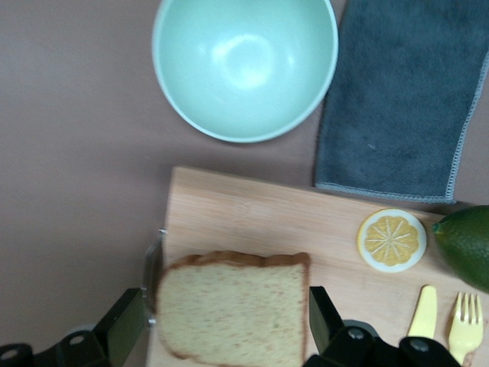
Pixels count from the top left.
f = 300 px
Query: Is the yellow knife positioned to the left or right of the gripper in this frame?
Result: right
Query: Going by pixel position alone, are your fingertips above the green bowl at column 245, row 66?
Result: no
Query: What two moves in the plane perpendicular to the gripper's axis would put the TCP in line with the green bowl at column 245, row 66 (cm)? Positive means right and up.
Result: (1.1, 14.9)
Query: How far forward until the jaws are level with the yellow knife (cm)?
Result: 9.5
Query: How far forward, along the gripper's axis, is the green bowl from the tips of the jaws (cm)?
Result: 10.6
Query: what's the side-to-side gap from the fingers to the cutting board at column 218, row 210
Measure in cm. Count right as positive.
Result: -1.4
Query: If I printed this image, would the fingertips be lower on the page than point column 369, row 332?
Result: no
